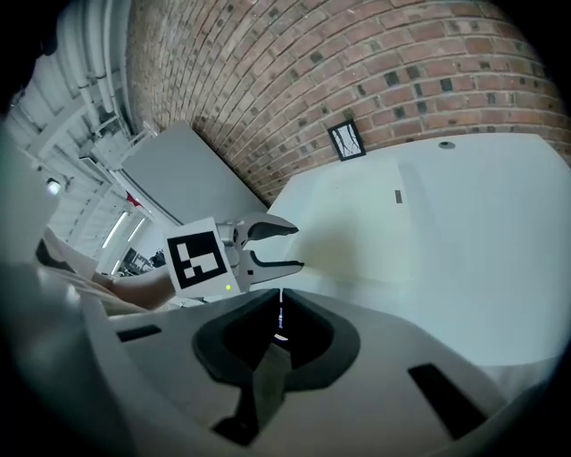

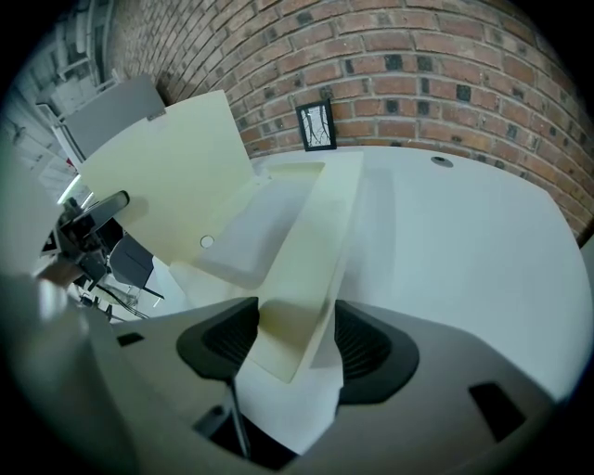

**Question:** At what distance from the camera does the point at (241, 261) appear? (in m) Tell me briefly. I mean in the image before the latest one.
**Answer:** Depth: 0.174 m.

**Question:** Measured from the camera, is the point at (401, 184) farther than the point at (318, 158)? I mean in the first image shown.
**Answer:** Nope

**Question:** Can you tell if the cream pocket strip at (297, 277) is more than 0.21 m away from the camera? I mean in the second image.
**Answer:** Nope

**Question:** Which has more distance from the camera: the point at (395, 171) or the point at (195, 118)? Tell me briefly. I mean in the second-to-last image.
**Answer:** The point at (195, 118), I'd say.

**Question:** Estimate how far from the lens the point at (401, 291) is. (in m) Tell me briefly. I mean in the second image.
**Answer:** Its depth is about 0.126 m.

